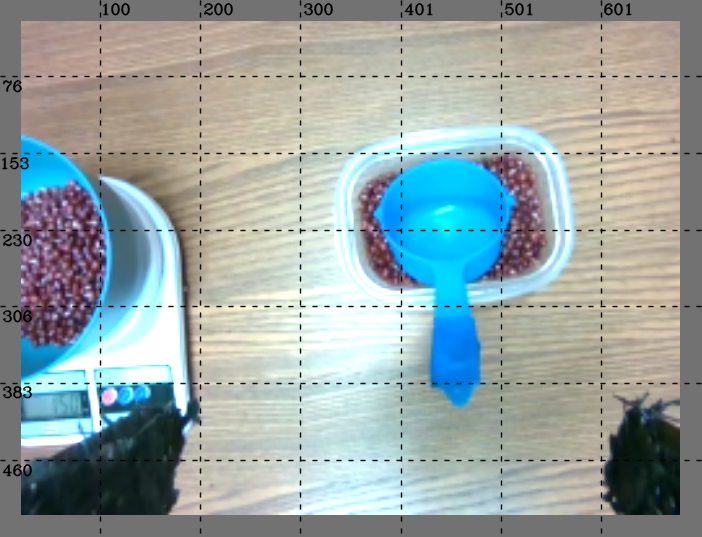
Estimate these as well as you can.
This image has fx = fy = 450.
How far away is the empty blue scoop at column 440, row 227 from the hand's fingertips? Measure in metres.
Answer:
0.248m
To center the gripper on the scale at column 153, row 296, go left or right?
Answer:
Left
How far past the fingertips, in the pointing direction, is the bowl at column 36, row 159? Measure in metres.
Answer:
0.251m
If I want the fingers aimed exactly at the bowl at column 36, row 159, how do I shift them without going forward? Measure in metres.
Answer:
Left: 0.269m, up: 0.008m
